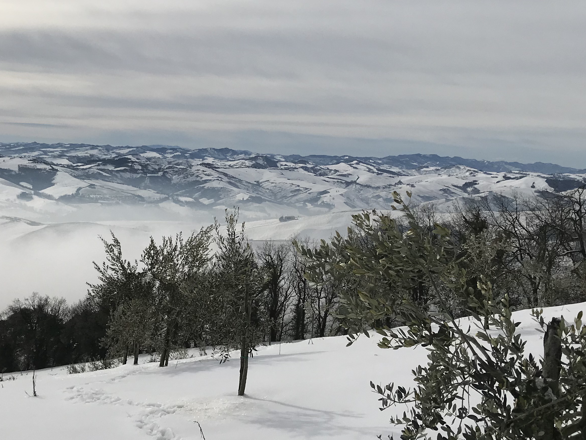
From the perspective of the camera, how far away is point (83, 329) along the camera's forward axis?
69069 millimetres

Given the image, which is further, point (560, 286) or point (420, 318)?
point (560, 286)

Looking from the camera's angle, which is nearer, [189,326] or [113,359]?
[189,326]

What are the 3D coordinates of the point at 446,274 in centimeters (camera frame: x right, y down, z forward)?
(134, 47, 458)

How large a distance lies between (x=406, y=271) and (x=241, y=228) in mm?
14925

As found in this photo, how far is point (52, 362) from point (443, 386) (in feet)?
250

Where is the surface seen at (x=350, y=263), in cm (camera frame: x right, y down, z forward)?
(55, 41, 502)

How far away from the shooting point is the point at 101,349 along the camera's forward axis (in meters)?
65.0

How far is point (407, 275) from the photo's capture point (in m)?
4.85

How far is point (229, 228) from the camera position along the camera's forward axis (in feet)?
62.2

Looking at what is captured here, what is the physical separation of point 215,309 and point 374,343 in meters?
6.95

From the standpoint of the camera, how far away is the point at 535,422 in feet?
14.1

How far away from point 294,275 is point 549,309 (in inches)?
1654

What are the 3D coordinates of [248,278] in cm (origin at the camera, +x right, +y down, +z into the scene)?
(-154, 198, 1793)

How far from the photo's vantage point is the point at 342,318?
5106 millimetres

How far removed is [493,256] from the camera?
618 inches

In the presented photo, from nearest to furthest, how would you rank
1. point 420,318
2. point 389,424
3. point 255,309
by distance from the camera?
1. point 420,318
2. point 389,424
3. point 255,309

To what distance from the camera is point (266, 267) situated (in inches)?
865

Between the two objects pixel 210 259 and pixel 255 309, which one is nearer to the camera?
pixel 255 309

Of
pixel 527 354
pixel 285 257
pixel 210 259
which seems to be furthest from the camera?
pixel 285 257

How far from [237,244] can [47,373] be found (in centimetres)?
2303

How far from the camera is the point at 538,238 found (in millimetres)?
46465

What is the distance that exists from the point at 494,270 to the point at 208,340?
40.3 ft
